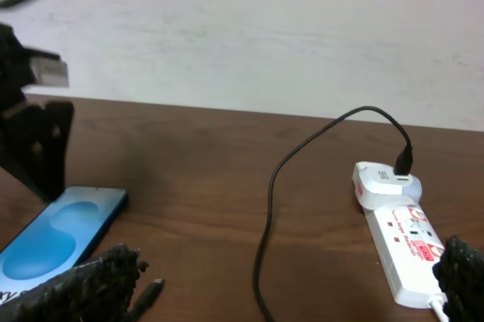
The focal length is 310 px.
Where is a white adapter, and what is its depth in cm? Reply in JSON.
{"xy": [387, 191], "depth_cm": 34.3}
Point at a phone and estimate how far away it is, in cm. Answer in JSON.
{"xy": [56, 241], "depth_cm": 28.7}
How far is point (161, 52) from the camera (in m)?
0.549
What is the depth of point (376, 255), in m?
0.313
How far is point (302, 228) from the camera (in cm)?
34.1
